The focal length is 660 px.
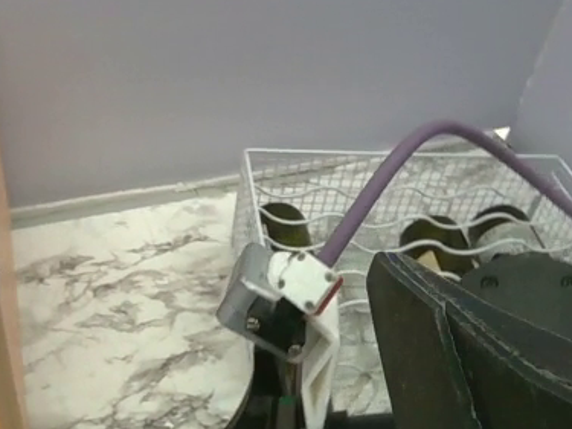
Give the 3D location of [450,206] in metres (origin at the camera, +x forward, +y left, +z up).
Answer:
(0.940, -0.223, 0.012)

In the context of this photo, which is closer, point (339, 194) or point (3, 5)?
point (3, 5)

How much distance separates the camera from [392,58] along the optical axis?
35.87 inches

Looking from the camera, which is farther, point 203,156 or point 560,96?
point 560,96

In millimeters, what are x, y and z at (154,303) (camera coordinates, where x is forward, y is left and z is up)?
(730, 147, -98)

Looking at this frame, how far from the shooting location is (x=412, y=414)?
125 mm

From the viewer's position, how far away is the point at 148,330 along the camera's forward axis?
701mm

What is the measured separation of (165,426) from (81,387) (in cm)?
9.2

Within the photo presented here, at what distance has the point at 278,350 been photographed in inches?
10.54

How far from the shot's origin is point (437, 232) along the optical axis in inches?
30.16

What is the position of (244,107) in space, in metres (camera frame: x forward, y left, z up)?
(0.855, 0.055, 0.139)

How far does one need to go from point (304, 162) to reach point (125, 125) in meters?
0.256

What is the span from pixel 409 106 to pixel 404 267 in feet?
2.902

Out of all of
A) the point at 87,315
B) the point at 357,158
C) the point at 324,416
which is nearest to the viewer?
the point at 324,416

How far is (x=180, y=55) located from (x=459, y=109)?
18.80 inches

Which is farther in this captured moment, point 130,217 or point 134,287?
point 130,217

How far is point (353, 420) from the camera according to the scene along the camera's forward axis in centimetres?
30.5

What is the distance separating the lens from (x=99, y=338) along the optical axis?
2.244ft

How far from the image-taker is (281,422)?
27.9 centimetres

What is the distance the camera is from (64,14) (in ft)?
2.190

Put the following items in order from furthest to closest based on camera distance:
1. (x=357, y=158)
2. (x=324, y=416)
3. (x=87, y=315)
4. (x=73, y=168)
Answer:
(x=357, y=158), (x=73, y=168), (x=87, y=315), (x=324, y=416)

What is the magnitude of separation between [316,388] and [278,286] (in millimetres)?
52

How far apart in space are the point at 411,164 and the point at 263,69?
0.963 feet
